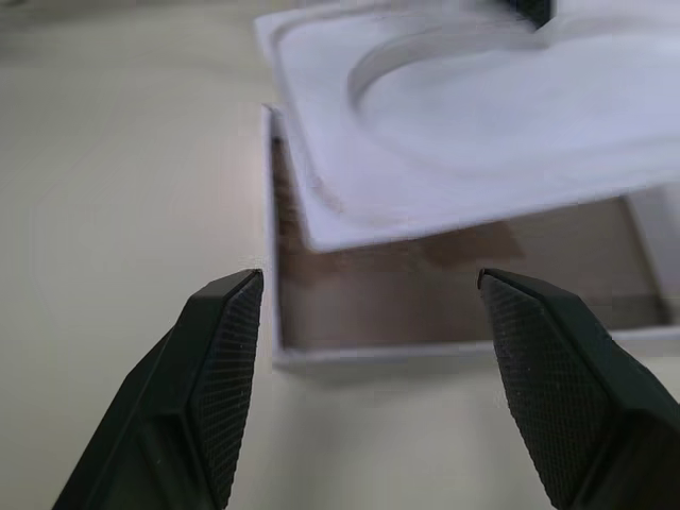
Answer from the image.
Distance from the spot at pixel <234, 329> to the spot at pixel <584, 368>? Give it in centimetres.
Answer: 5.8
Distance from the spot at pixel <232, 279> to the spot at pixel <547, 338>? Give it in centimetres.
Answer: 6.2
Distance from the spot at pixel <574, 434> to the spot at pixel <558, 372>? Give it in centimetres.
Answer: 0.9
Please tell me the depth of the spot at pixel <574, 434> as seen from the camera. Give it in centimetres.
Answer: 6.4
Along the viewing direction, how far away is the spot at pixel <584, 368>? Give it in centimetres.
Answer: 6.2
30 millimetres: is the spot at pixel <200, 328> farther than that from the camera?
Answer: Yes
